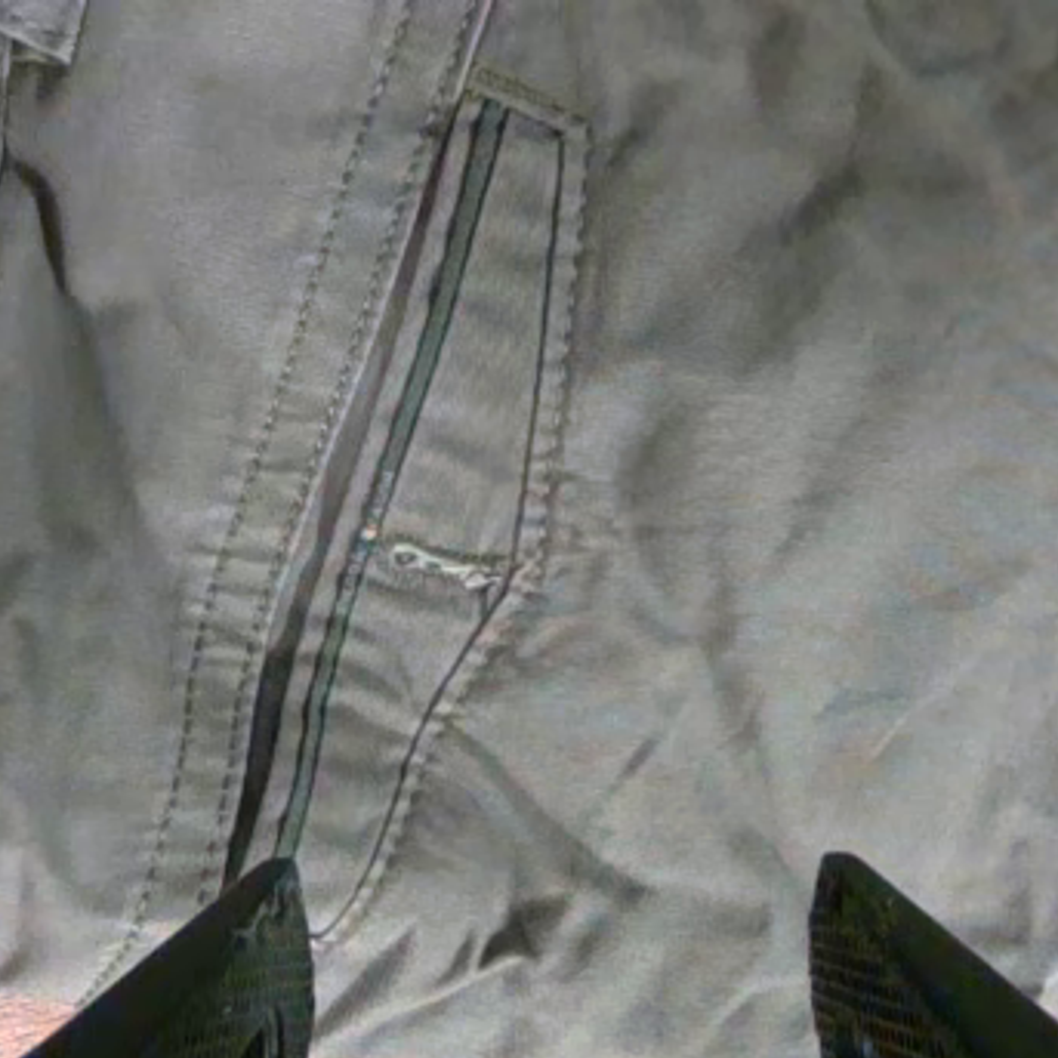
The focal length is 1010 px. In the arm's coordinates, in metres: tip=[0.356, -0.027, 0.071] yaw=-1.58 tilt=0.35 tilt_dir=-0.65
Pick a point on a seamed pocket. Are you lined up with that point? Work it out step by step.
Seamed pocket: at (427, 529)
Spot straight below the gripper: (464, 679)
Gap right in the image ≈ -0.005 m
Gap up in the image ≈ 0.025 m
Image right, in the arm's axes = (cos(yaw), sin(yaw)) = (cos(-1.58), sin(-1.58)) = (-0.009, -1.000)
Image up, in the arm's axes = (-sin(yaw), cos(yaw)) = (1.000, -0.009)
Move = gap right × image right + gap up × image up = -0.005 × (-0.009, -1.000) + 0.025 × (1.000, -0.009) = (0.025, 0.005) m
Target = tip + move = (0.356, -0.027) + (0.025, 0.005) = (0.381, -0.022) m
Length of the move = √(0.025² + 0.005²) = 0.025 m
Lined up (within 0.02 m)? 0.025 ≥ 0.02, so no
